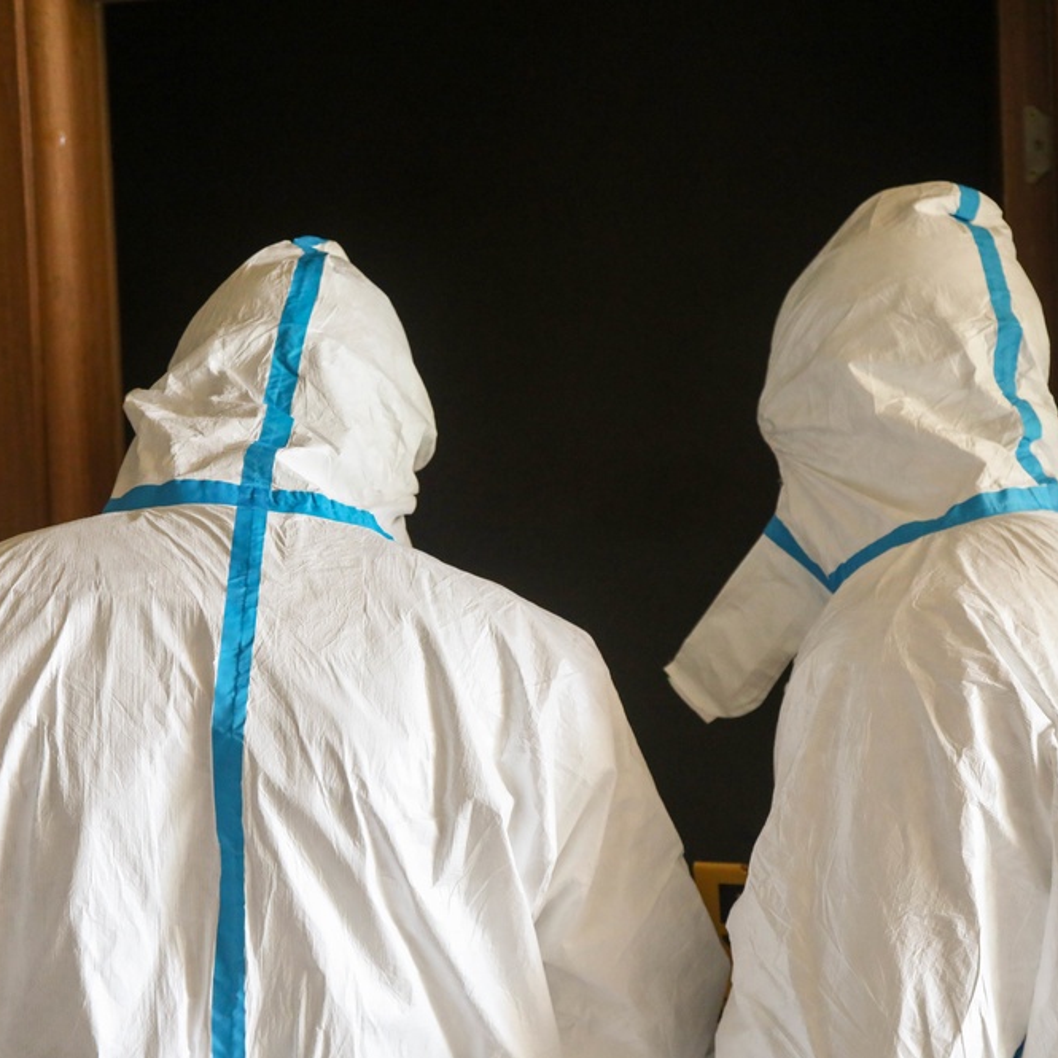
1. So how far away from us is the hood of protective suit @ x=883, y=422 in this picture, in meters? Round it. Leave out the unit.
1.60
